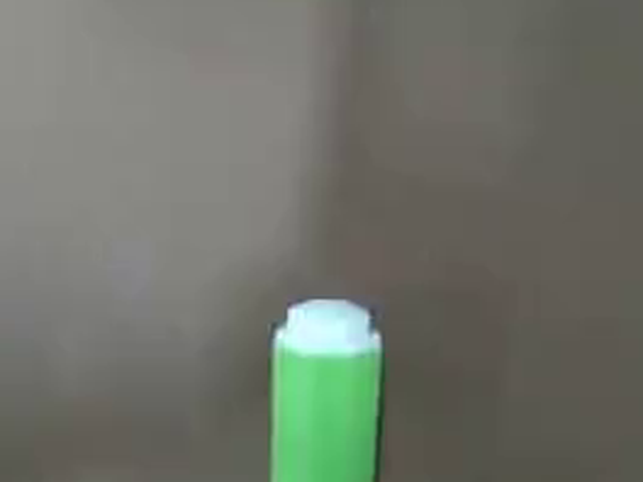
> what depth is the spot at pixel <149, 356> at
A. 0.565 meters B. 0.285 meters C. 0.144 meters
C.
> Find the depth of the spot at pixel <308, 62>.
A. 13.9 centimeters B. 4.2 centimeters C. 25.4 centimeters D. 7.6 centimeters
A.
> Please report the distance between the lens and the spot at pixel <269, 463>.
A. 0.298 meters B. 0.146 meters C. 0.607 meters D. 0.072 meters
B.
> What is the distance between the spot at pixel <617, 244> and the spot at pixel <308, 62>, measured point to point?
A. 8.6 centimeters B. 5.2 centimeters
B.
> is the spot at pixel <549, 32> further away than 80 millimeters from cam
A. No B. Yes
B.
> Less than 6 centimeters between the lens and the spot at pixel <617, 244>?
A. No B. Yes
A.
